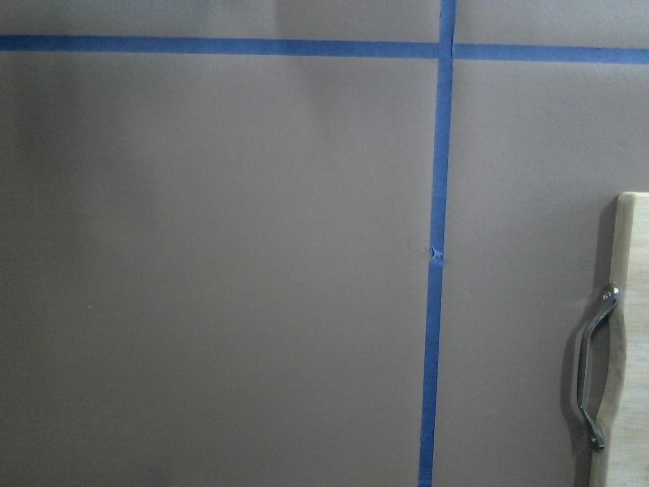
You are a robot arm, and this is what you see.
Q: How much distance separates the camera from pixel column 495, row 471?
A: 33.8 centimeters
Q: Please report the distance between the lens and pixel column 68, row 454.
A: 33.3 centimeters
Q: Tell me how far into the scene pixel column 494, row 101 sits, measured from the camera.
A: 30.7 centimeters
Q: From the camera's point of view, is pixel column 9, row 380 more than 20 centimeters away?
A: yes
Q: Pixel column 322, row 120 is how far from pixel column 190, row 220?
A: 11.0 centimeters
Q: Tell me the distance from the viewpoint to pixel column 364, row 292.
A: 32.2 centimeters
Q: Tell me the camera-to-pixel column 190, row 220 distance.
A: 31.5 centimeters
